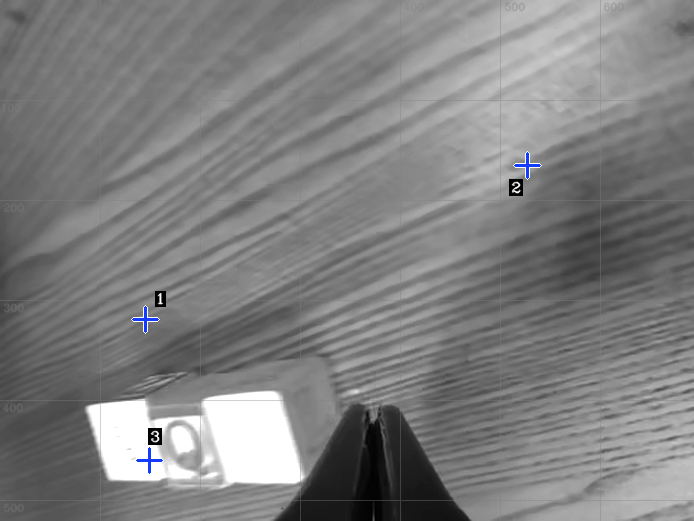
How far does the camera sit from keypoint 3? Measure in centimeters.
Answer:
17.2 centimetres.
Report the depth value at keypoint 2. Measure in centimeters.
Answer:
12.8 centimetres.
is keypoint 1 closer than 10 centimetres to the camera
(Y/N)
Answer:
N.
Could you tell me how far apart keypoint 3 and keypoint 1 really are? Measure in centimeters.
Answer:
5.9 centimetres.
